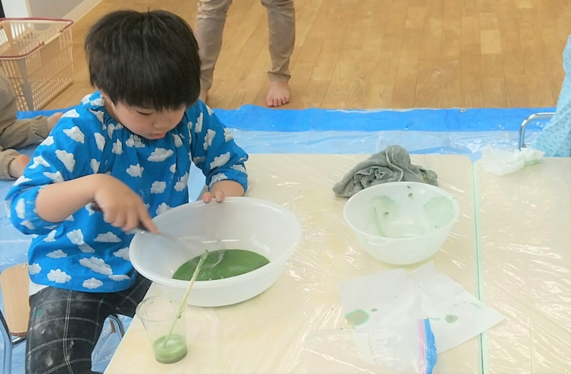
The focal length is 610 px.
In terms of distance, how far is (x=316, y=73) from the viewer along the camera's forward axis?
267 cm

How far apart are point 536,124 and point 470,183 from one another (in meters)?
1.14

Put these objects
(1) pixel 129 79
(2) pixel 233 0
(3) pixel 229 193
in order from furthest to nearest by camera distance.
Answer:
(2) pixel 233 0 > (3) pixel 229 193 > (1) pixel 129 79

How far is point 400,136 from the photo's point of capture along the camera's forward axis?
2.07 meters

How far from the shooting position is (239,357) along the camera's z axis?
0.73 m

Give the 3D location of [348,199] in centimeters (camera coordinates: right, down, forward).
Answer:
(11, 2, 106)

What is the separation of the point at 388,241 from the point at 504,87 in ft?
5.88

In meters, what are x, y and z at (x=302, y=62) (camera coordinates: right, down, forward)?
(0.08, -0.57, 2.79)

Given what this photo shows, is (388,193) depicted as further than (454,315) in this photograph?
Yes

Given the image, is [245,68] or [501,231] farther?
[245,68]

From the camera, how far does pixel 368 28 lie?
10.3 ft

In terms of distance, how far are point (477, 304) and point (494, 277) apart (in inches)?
2.8

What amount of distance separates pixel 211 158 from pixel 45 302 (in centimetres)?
37

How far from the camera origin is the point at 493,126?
6.93 ft

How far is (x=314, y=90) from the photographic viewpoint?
2512 mm

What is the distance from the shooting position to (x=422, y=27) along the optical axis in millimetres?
3125

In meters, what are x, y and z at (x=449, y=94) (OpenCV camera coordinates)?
(0.65, -0.37, 2.40)

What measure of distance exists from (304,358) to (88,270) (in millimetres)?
448

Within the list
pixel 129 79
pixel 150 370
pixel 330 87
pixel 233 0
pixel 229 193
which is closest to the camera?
pixel 150 370

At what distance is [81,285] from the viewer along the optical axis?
99cm

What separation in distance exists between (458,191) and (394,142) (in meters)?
1.01

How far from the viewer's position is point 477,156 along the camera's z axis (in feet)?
6.35

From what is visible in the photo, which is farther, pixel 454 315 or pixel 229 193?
pixel 229 193
